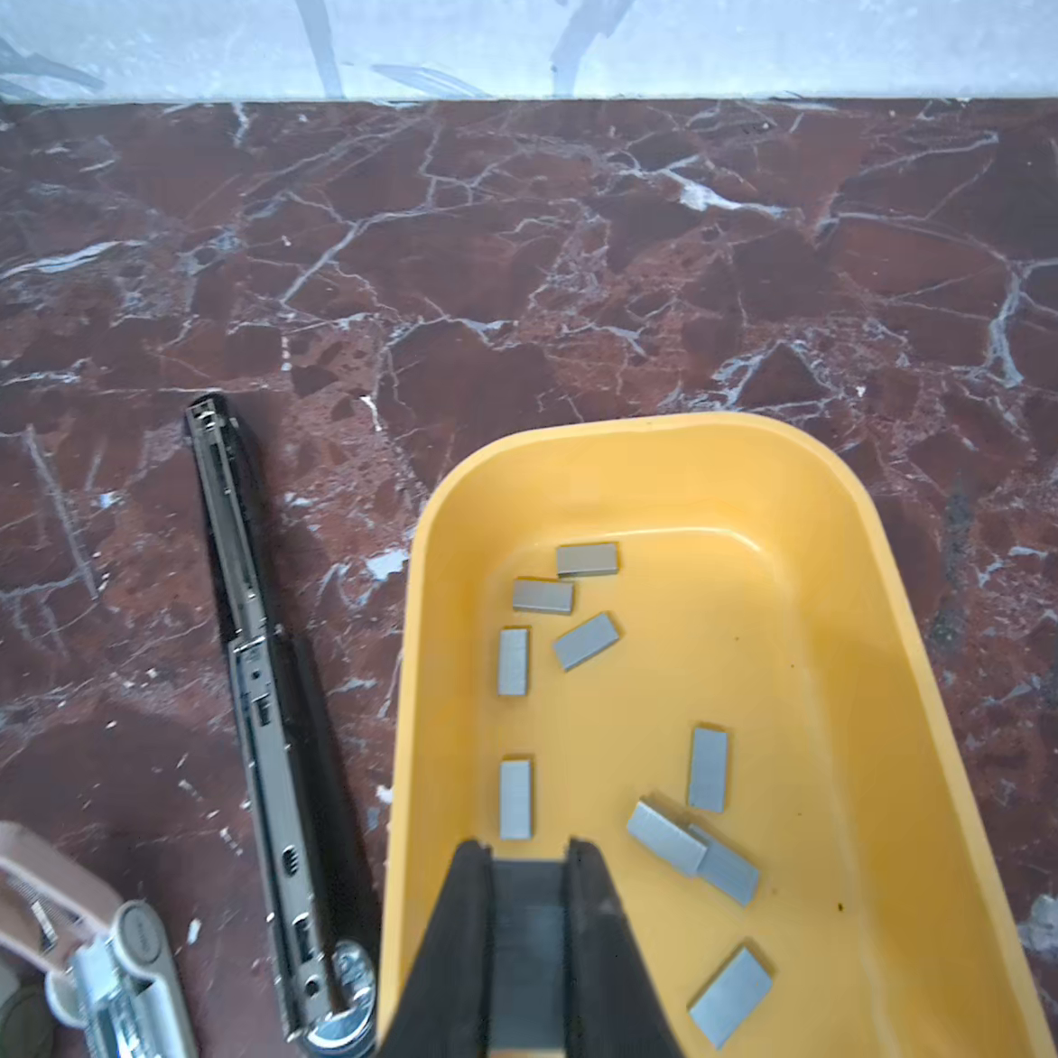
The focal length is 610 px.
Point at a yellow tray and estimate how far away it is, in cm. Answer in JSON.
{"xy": [755, 600], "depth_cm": 26.4}
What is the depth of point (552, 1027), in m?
0.074
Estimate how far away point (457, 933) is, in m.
0.073
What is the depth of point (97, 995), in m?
0.216
